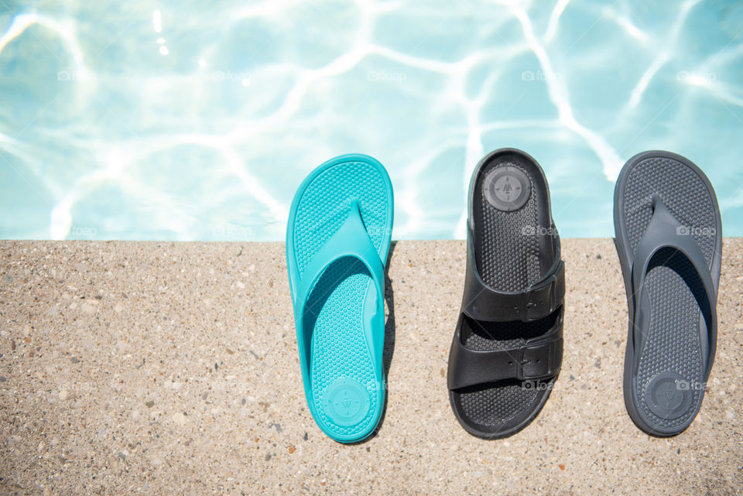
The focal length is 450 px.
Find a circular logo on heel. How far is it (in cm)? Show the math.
Pixel: (346, 401)
Edge pixels: (334, 381), (357, 423)
Size in pixels = sqrt((357 - 334)^2 + (423 - 381)^2) = 48 px
True size: about 4.5 cm
Distance from the camera = focal length * true size / size in pixels = 450 * 4.5 / 48 = 42.2 cm
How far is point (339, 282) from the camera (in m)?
0.429
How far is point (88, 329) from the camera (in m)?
0.430
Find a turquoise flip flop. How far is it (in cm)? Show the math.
Pixel: (342, 292)
Edge pixels: (340, 157), (342, 440)
Size in pixels = sqrt((342 - 340)^2 + (440 - 157)^2) = 283 px
True size: about 27.0 cm
Distance from the camera = focal length * true size / size in pixels = 450 * 27.0 / 283 = 42.9 cm
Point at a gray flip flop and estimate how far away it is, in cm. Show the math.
Pixel: (667, 288)
Edge pixels: (667, 153), (669, 434)
Size in pixels = sqrt((669 - 667)^2 + (434 - 153)^2) = 281 px
True size: about 27.2 cm
Distance from the camera = focal length * true size / size in pixels = 450 * 27.2 / 281 = 43.6 cm
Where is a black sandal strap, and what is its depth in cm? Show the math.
Pixel: (505, 361)
Edge pixels: (449, 370), (562, 353)
Size in pixels = sqrt((562 - 449)^2 + (370 - 353)^2) = 114 px
True size: about 10.5 cm
Distance from the camera = focal length * true size / size in pixels = 450 * 10.5 / 114 = 41.4 cm
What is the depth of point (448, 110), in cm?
56.1
